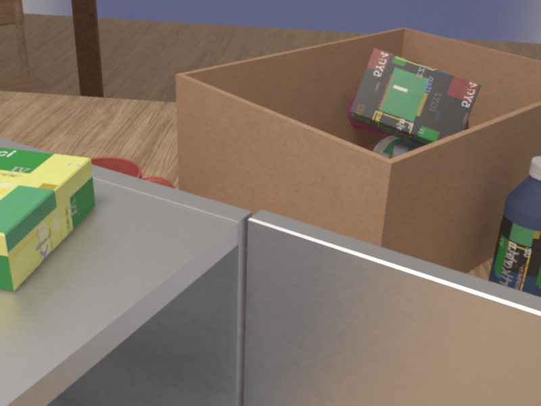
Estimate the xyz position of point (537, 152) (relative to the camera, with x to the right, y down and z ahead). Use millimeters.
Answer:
(287, -54, 733)

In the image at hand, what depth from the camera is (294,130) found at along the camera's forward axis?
2.049 ft

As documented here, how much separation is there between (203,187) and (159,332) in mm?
345

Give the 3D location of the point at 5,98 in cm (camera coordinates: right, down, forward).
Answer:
(-45.1, -17.8, 115.9)

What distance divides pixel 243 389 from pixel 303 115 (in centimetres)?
52.5

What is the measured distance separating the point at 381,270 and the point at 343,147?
258 mm

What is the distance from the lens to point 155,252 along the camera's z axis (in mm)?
338

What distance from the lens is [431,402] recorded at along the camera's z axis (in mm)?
355

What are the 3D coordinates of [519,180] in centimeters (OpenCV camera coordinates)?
(26.4, -2.4, 72.6)

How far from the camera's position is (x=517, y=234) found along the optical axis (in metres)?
0.65

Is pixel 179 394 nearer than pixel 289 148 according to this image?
Yes

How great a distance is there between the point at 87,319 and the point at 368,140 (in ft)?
2.55

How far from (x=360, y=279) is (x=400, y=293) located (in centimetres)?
2.2

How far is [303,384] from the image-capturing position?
1.309 ft

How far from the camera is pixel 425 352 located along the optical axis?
34.5 cm

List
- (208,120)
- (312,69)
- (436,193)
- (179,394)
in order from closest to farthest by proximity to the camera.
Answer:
1. (179,394)
2. (436,193)
3. (208,120)
4. (312,69)

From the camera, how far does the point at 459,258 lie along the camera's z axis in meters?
0.70

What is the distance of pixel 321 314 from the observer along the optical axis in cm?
37.1

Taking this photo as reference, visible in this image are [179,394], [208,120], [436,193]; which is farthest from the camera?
[208,120]

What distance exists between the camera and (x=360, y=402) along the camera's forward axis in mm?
381

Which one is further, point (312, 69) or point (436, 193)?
point (312, 69)

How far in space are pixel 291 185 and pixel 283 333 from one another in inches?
10.82
